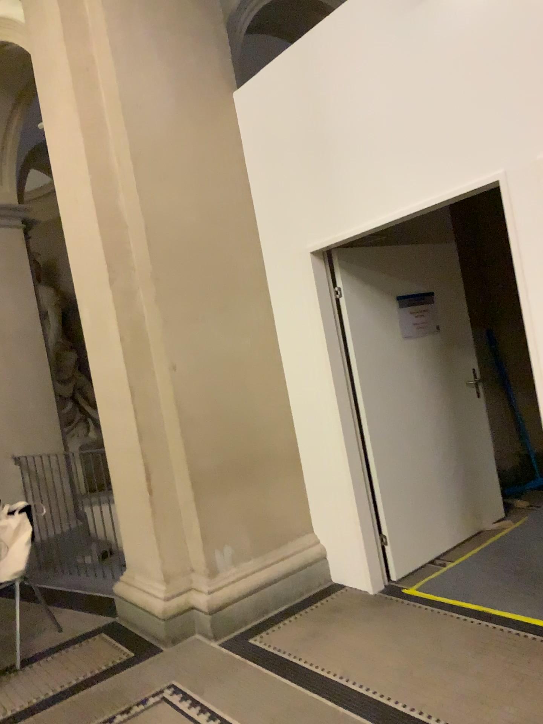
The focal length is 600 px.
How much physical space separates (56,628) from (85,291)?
2.06m

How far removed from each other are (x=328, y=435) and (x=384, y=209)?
1347 mm

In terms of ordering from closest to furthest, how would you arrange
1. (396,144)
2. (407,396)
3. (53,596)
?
1. (396,144)
2. (407,396)
3. (53,596)

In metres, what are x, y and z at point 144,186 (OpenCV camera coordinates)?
(-0.72, -0.95, 3.41)

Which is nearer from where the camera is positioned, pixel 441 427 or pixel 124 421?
pixel 124 421

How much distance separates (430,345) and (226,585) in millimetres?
2046

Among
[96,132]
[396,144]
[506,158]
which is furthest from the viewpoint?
[96,132]

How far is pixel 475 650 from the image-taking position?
263 cm

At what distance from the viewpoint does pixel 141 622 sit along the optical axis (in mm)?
3416

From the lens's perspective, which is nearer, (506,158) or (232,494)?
(506,158)

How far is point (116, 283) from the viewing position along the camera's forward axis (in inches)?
135

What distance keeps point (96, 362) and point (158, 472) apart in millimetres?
763

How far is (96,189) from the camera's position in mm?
3484

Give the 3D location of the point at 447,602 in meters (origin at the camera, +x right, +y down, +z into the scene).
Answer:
(0.91, 1.28, 3.09)

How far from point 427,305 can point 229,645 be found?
246 cm

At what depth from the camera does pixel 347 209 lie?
318 centimetres

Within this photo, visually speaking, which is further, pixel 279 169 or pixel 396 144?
pixel 279 169

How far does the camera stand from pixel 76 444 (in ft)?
15.4

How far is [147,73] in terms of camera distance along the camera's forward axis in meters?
3.49

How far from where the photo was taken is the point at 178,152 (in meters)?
3.55

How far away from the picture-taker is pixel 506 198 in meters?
2.47

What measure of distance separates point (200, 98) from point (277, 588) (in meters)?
3.00

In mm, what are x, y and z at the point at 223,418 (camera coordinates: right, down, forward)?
(-278, 383, 3570)
